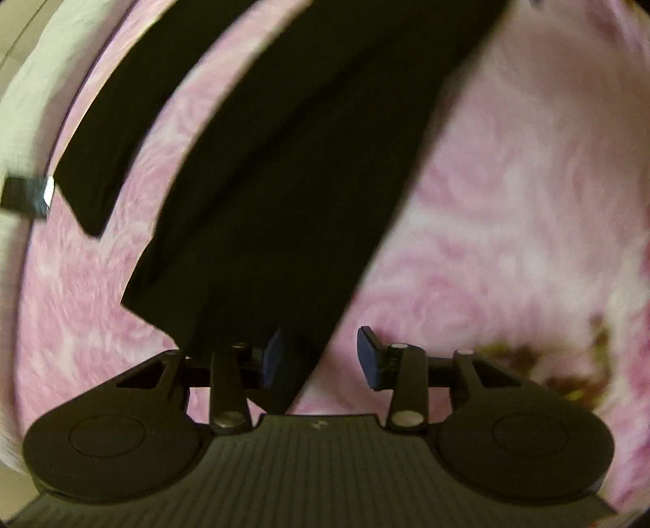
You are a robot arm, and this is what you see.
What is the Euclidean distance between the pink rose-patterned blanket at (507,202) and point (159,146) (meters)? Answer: 0.330 m
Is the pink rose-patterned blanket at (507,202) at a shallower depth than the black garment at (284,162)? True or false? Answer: True
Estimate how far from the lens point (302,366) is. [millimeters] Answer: 194 mm
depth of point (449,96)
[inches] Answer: 7.4 in
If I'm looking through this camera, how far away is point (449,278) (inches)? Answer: 6.9 in
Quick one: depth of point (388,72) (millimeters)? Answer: 202 mm
